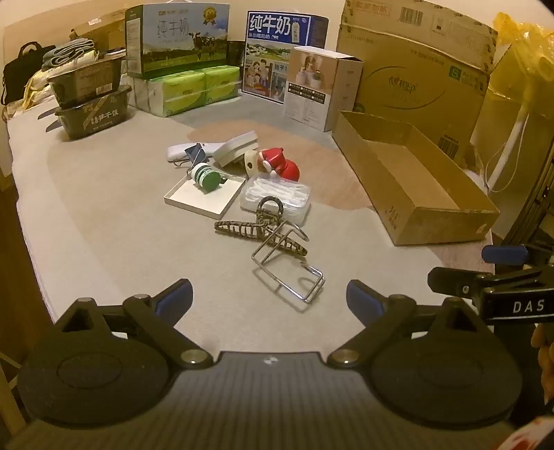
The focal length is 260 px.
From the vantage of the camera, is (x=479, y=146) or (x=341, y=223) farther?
(x=479, y=146)

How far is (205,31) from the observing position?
1.798ft

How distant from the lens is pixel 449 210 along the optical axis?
282mm

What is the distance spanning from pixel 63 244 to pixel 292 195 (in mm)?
312

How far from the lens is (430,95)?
1.552ft

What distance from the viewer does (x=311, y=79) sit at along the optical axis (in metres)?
0.520

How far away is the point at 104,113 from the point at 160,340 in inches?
24.42

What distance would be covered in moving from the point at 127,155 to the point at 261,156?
266 mm

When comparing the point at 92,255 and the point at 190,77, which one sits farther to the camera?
the point at 190,77

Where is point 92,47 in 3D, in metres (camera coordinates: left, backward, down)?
(0.819, -0.782, -0.798)

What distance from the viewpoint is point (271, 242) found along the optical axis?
29.6 cm

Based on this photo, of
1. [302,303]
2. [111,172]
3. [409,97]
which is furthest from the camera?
[409,97]

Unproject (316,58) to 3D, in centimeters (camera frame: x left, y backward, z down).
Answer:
(-10.2, -48.2, -35.4)

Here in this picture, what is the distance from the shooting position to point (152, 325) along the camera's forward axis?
7.2 centimetres

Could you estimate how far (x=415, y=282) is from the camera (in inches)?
10.84

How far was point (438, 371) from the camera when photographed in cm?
4.6

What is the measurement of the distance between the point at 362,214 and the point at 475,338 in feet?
1.040

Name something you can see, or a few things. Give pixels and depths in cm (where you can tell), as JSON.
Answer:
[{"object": "green-capped little bottle", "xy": [206, 176], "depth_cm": 34.0}, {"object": "bent wire rack", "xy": [282, 284]}]
